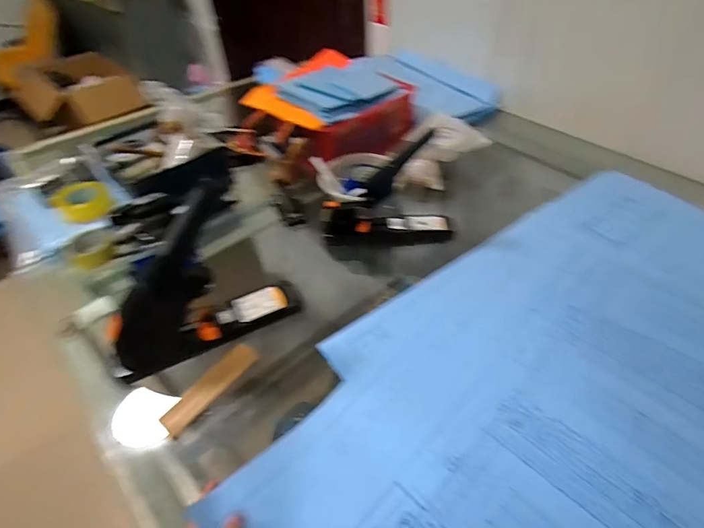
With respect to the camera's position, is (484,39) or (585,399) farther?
(484,39)

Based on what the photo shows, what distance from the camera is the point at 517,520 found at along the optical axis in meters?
0.519

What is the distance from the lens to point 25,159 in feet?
4.722

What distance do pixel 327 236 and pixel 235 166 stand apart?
1.386 ft

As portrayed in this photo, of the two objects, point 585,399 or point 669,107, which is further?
point 669,107

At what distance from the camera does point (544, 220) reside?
0.960 metres

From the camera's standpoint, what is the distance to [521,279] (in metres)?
0.829

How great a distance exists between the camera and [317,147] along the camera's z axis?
3.449 feet

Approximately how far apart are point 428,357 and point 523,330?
18.6cm

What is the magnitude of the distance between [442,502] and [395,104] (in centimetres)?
98.3

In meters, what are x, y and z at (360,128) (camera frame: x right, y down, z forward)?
(0.024, -0.360, 1.113)

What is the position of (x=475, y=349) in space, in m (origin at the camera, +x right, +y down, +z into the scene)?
(0.218, 0.150, 0.714)

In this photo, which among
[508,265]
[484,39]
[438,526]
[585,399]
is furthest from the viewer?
[484,39]

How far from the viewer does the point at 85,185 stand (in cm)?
115.4

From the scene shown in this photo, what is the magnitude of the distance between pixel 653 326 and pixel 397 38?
137.3 centimetres

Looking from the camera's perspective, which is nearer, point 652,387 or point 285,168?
point 652,387

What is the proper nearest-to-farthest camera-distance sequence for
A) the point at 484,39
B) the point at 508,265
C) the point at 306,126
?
the point at 508,265 < the point at 306,126 < the point at 484,39

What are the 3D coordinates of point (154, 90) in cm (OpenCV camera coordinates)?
(-53.7, -47.5, 117.8)

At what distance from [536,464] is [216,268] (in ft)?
3.879

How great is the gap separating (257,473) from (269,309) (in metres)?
0.295

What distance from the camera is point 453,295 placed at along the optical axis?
2.678ft

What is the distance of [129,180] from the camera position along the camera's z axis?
43.51 inches

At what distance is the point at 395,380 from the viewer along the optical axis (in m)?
0.679
